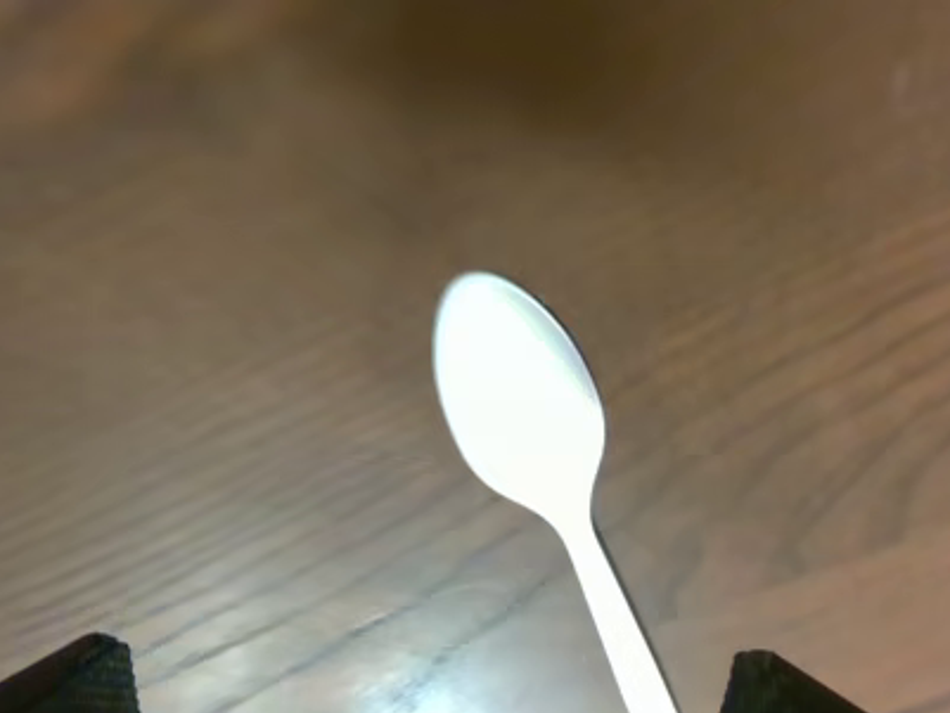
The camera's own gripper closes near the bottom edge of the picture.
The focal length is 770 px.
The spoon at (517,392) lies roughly 11 cm from the fingertips.
